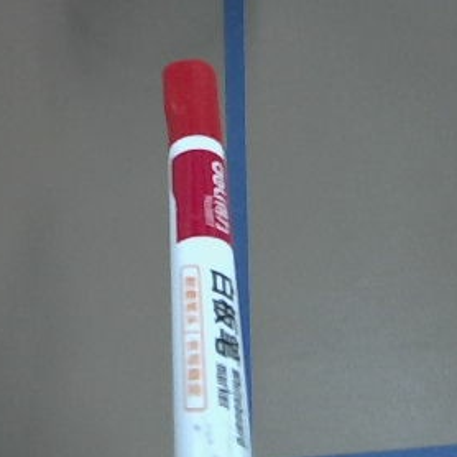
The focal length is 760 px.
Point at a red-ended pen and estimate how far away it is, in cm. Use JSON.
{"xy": [211, 413], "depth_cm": 15.3}
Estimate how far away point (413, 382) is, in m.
0.421
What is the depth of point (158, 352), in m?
0.410
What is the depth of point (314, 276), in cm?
40.5
